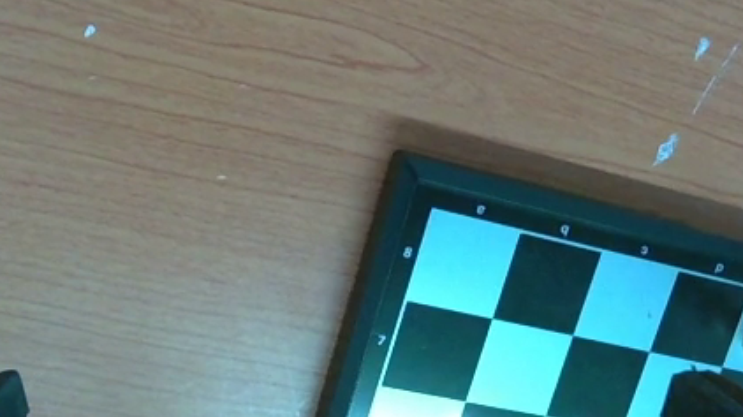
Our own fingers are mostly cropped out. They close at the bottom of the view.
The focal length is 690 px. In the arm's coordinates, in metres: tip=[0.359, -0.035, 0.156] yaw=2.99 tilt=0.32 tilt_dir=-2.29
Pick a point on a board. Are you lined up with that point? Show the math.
Board: pixel (525, 321)
Spot straight below the gripper: (271, 202)
Error right in the picture: about 0.085 m
Error up in the picture: about -0.042 m
Picture right, in the arm's axes = (cos(yaw), sin(yaw)) = (cos(2.99), sin(2.99)) = (-0.989, 0.151)
Picture up, in the arm's axes = (-sin(yaw), cos(yaw)) = (-0.151, -0.989)
Move = error right * picture right + error up * picture up = 0.085 * (-0.989, 0.151) + (-0.042) * (-0.151, -0.989) = (-0.078, 0.054) m
Target = tip + move = (0.359, -0.035) + (-0.078, 0.054) = (0.281, 0.019) m
Distance to move = sqrt((-0.078)^2 + 0.054^2) = 0.095 m
Lined up (within 0.02 m)? 0.095 >= 0.02, so no
